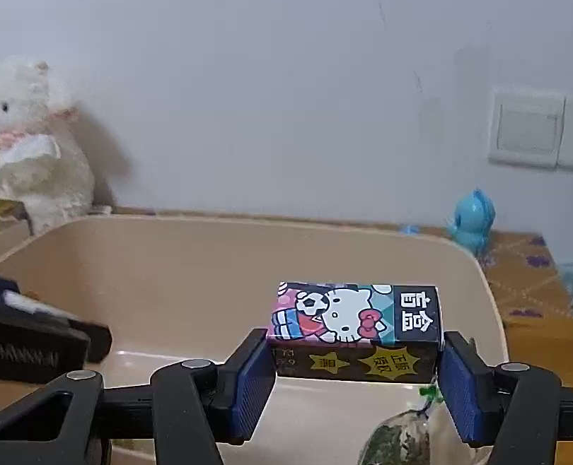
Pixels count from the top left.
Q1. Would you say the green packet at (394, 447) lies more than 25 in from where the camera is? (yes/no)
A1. No.

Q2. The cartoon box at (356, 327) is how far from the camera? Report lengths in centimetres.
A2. ~13.5 cm.

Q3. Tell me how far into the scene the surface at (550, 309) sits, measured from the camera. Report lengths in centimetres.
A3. ~45.1 cm.

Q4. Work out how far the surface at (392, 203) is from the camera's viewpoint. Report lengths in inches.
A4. ~25.3 in.

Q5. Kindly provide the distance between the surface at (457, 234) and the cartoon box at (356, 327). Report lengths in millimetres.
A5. ~457 mm.

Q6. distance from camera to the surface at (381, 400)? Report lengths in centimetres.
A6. ~35.1 cm.

